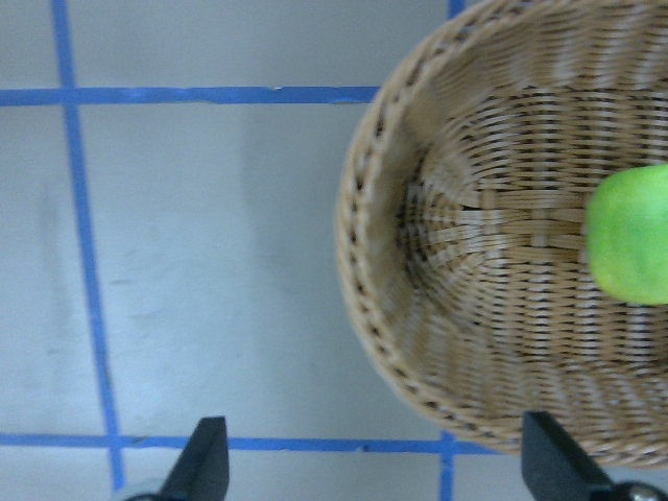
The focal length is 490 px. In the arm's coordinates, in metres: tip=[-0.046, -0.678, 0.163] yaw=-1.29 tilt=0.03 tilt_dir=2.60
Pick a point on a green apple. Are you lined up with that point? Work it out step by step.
Green apple: pixel (627, 211)
Where the gripper would land: (363, 340)
Error right in the image ≈ 0.136 m
Error up in the image ≈ 0.063 m
Image right, in the arm's axes = (cos(yaw), sin(yaw)) = (cos(-1.29), sin(-1.29)) = (0.277, -0.961)
Image up, in the arm's axes = (-sin(yaw), cos(yaw)) = (0.961, 0.277)
Move = error right × image right + error up × image up = 0.136 × (0.277, -0.961) + 0.063 × (0.961, 0.277) = (0.098, -0.113) m
Goal = tip + move = (-0.046, -0.678) + (0.098, -0.113) = (0.052, -0.791) m
Length of the move = √(0.098² + (-0.113)²) = 0.150 m
Lined up (within 0.02 m)? 0.150 ≥ 0.02, so no
